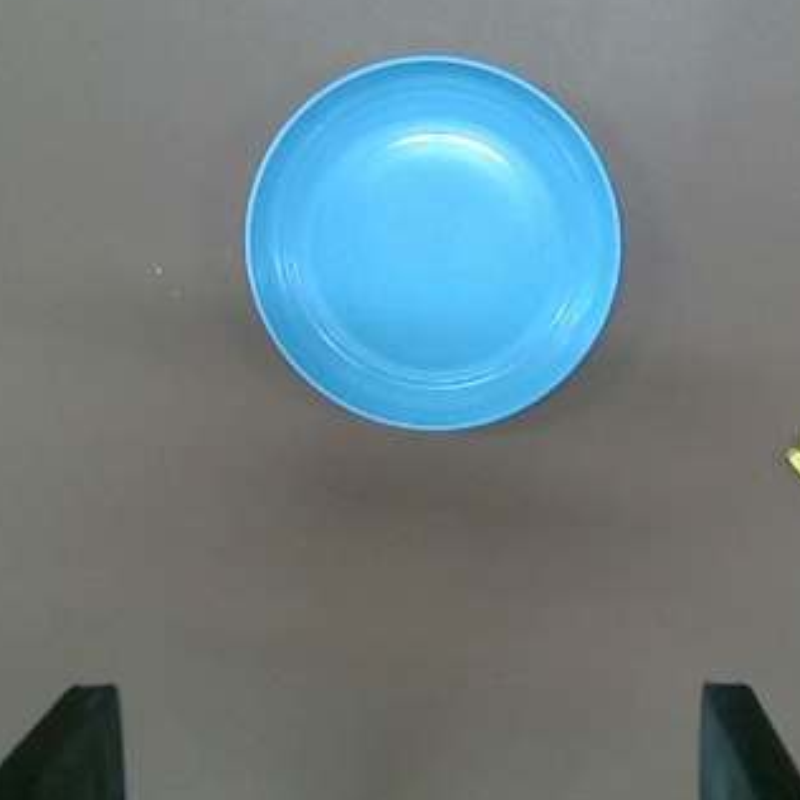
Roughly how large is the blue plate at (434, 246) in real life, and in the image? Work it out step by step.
Actual span ≈ 19.9 cm
Edges: (300, 110), (568, 378)
Span in pixels = sqrt((568 - 300)^2 + (378 - 110)^2) = 379 px
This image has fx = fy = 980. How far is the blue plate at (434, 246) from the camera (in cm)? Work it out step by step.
Depth = focal length * actual span / span in pixels = 980 * 19.9 / 379 = 51.5 cm
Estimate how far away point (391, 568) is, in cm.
57.8
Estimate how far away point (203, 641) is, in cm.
59.0
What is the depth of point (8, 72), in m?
0.53
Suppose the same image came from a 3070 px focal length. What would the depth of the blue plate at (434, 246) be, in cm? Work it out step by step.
Depth = focal length * actual span / span in pixels = 3070 * 19.9 / 379 = 161.2 cm
